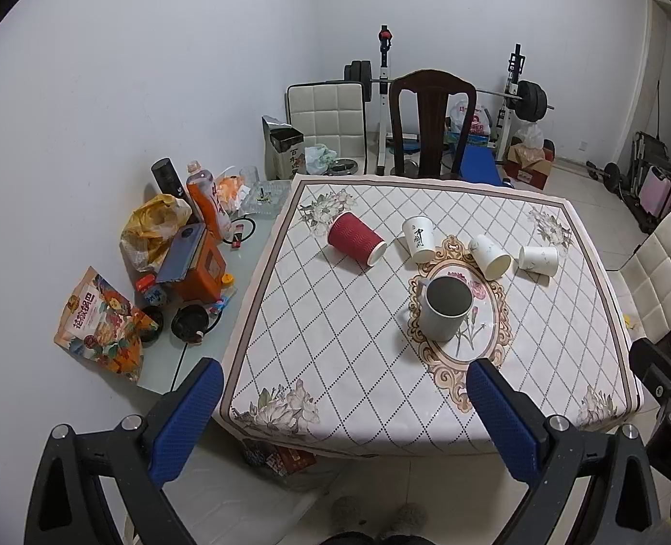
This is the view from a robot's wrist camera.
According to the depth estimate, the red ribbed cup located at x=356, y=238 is 24 inches from the camera.
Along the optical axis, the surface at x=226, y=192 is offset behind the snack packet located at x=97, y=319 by 15 inches.
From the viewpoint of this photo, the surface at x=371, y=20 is 62 inches away.
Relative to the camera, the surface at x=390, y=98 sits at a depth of 46 inches.
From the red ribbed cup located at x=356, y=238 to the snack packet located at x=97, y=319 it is 22 inches.
